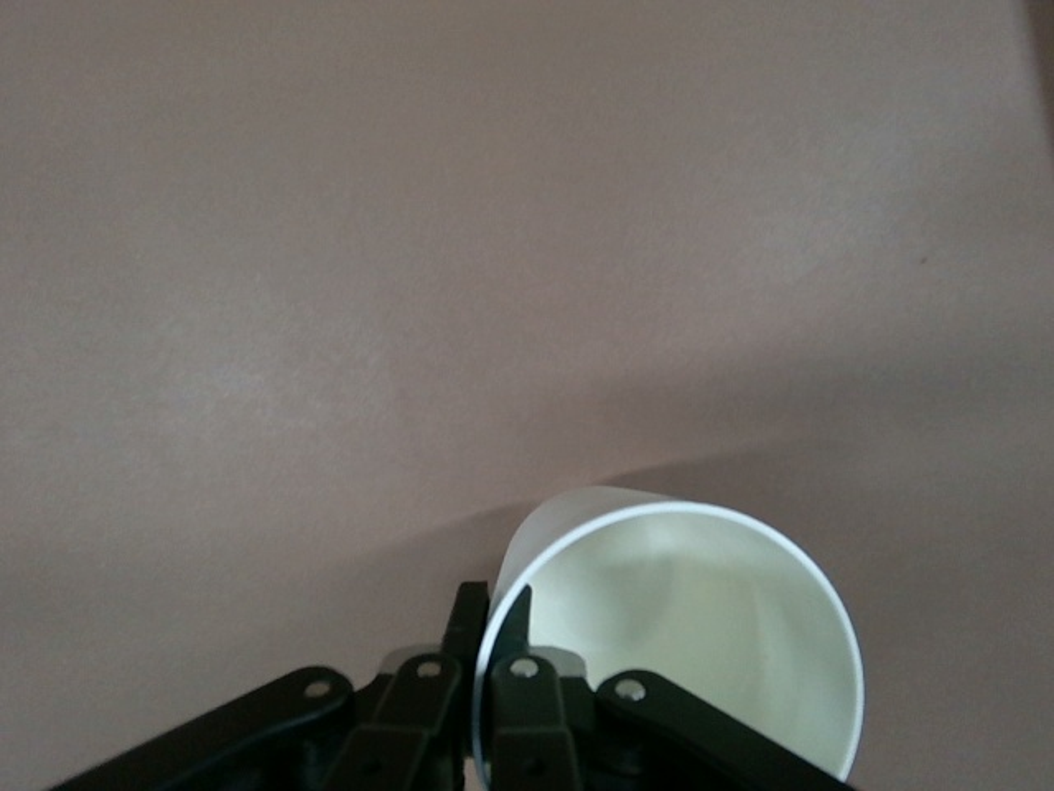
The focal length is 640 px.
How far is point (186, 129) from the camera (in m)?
0.23
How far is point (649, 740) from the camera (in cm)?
10.1
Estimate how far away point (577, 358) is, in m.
0.23
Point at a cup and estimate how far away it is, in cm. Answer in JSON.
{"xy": [689, 592], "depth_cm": 19.6}
